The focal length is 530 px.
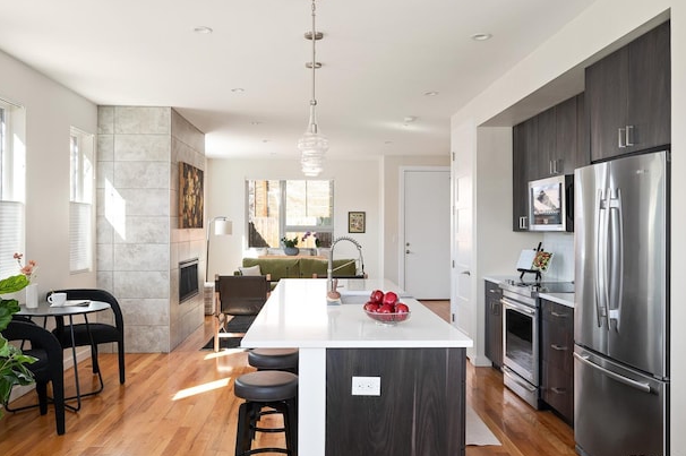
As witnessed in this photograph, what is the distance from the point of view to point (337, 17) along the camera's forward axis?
3146 mm

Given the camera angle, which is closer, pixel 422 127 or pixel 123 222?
pixel 123 222

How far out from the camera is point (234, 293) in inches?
222

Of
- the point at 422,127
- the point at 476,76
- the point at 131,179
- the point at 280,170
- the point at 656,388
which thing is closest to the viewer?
the point at 656,388

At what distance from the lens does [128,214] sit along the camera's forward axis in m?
5.57

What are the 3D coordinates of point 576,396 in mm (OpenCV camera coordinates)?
(1362, 983, 3113)

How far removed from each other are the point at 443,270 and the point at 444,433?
6.97m

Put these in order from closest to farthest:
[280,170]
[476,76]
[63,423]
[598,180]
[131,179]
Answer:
1. [598,180]
2. [63,423]
3. [476,76]
4. [131,179]
5. [280,170]

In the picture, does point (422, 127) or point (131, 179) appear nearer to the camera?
point (131, 179)

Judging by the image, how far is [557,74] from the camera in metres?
3.40

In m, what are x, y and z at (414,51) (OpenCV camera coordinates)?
(0.51, -1.25, 3.79)

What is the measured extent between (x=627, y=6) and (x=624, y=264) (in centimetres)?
125

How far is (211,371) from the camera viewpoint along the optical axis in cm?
490

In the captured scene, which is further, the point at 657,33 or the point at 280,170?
the point at 280,170

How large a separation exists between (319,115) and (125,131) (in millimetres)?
2083

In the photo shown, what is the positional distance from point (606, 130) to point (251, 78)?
9.20 feet

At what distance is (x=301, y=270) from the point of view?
9103mm

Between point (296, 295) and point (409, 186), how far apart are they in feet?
18.6

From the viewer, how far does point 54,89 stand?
15.2 ft

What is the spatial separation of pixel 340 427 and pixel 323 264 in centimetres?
680

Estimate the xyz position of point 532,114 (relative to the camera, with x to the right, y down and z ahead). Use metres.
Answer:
(1.63, -0.97, 4.60)

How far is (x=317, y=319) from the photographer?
2777mm

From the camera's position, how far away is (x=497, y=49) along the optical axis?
146 inches
